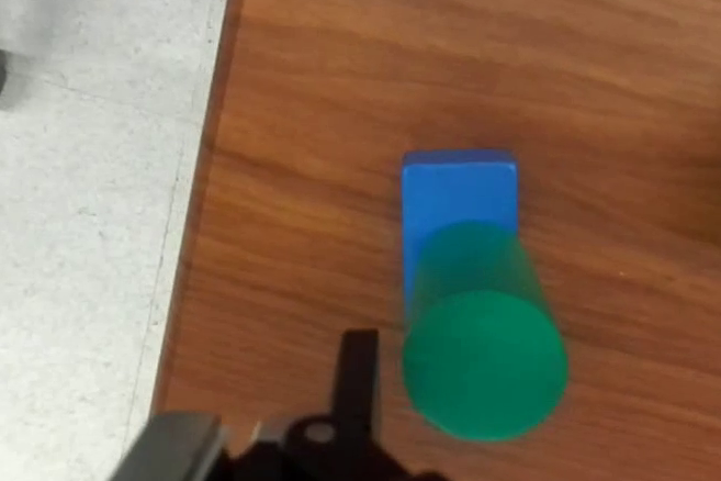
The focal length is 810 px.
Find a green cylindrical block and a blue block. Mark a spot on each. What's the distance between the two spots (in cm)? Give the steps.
Green cylindrical block: at (483, 347), depth ~ 13.7 cm
Blue block: at (459, 182), depth ~ 19.2 cm
Gap in the image plane ~ 3.5 cm
Depth gap = 19.2 - 13.7 = 5.5 cm
Distance = sqrt(gap in the image plane**2 + depth gap**2) = sqrt(3.5**2 + 5.5**2) = 6.5 cm
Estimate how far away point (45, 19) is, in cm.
96.1
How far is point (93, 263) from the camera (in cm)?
102.8
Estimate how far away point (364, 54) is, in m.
0.21
